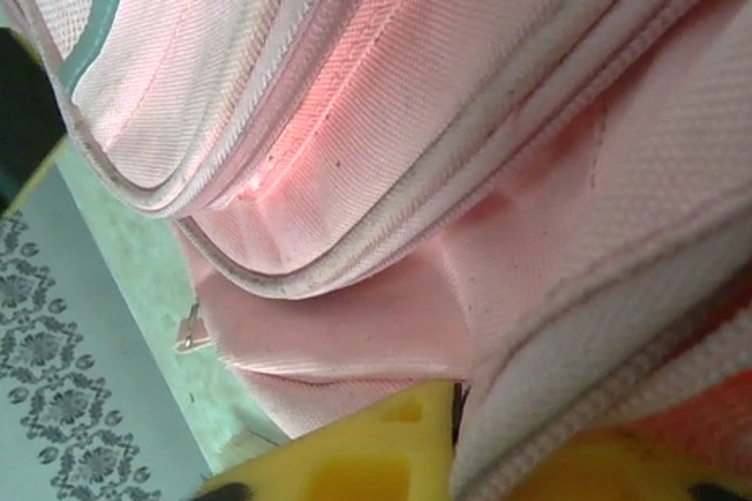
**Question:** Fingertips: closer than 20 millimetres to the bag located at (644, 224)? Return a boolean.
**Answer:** false

